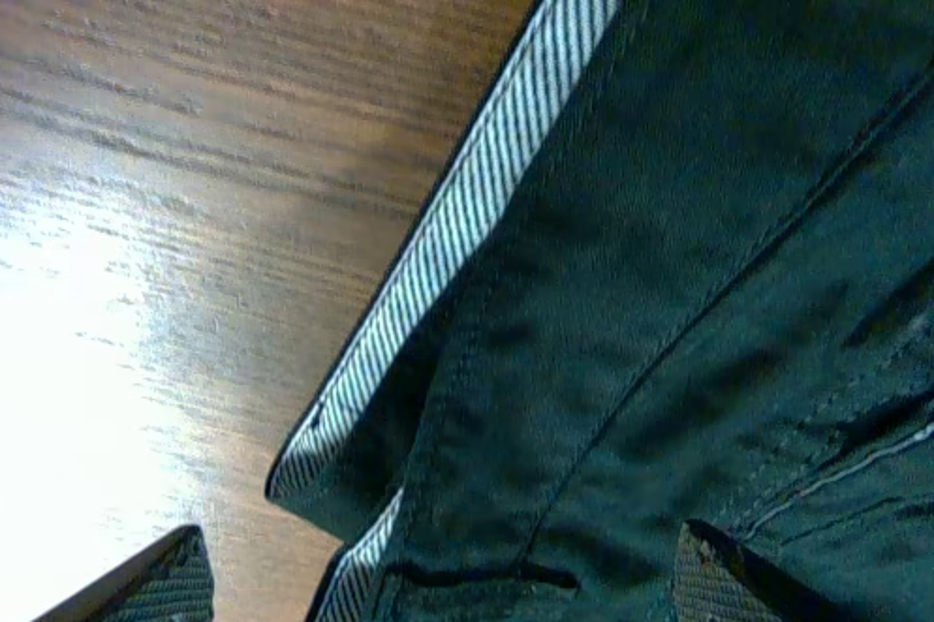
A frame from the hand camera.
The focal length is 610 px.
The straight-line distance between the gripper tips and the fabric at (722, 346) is 8.1 cm.
